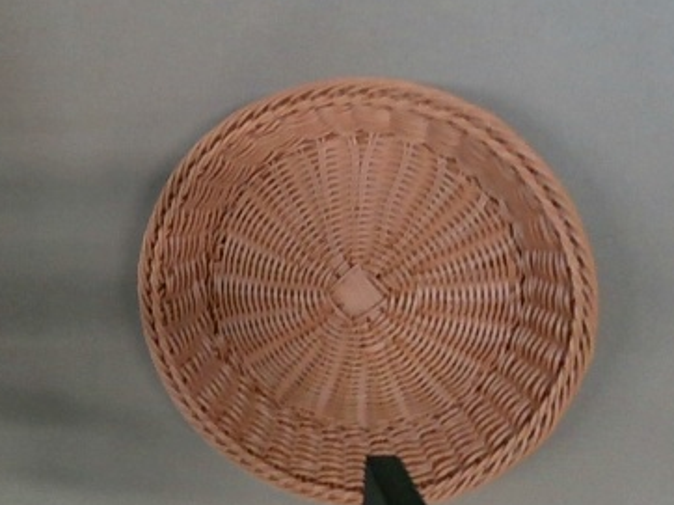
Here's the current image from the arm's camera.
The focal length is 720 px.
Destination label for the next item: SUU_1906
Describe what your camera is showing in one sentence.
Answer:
An empty, round, reddish-brown woven basket sits on a plain grey surface, seen from above, with a dark gripper tip at the bottom edge.
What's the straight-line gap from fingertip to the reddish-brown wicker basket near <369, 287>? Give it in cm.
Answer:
35.9 cm.
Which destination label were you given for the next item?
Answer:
The next item's destination label is SUU_1906.
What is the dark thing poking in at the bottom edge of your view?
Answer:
It looks like the tip of my own gripper.
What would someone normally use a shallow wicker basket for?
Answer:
Holding bread, fruit or small items
